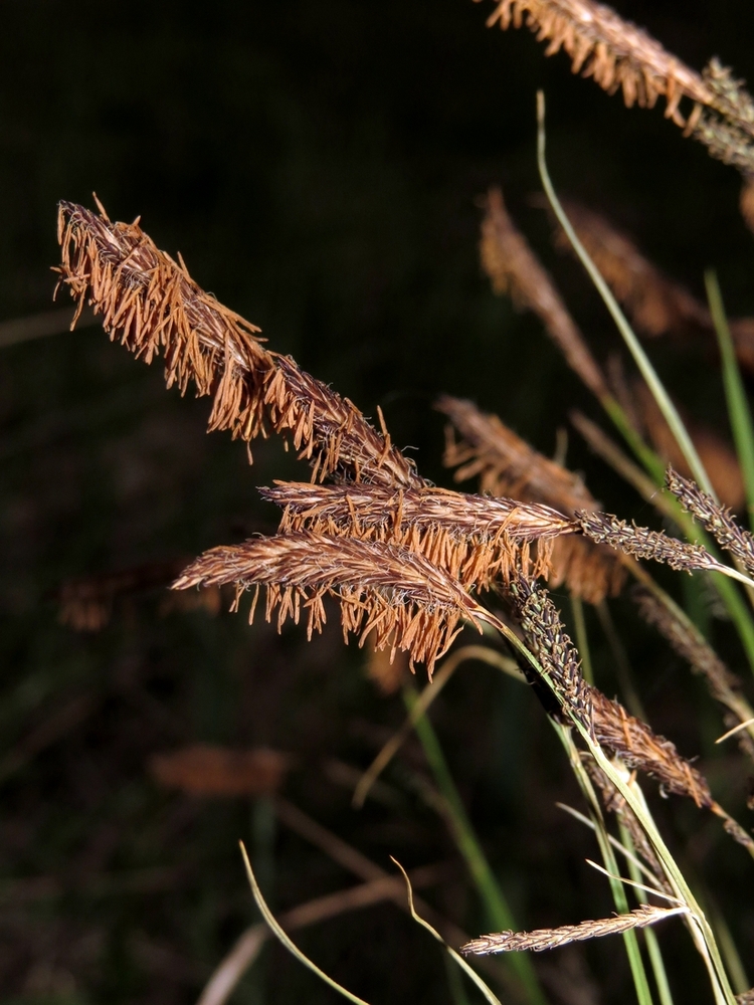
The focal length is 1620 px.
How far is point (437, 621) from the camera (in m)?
0.113
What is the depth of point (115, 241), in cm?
11.3
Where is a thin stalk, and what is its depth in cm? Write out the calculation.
Position in the image: (618, 314)
Edge pixels: (537, 93), (712, 494)
Apparent size = √((712 - 537)² + (494 - 93)²) = 438 px
Actual size ≈ 4.0 cm
Depth = focal length · actual size / apparent size = 1620 · 4.0 / 438 = 14.8 cm
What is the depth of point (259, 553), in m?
0.107
